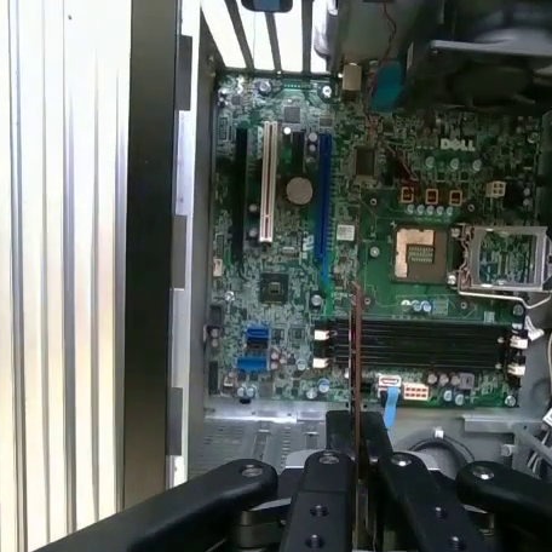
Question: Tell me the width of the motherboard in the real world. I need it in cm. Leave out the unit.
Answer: 24.3

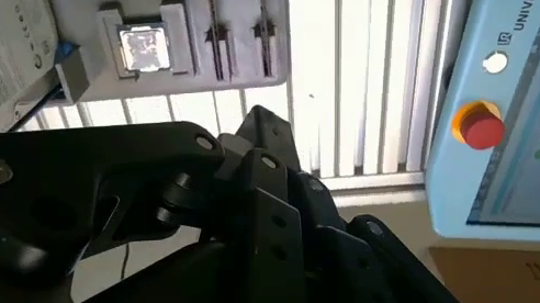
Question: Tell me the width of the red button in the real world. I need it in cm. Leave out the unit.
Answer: 3.2

